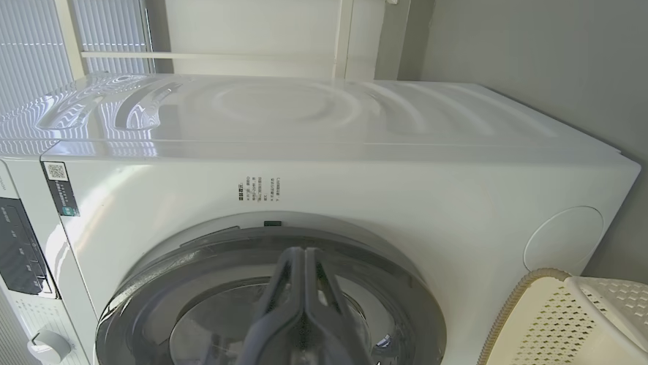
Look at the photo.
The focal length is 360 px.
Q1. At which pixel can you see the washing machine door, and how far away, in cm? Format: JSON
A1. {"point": [154, 347], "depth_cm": 44.9}

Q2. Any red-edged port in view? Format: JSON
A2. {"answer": false}

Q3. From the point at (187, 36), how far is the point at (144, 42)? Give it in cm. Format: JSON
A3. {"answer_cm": 13.4}

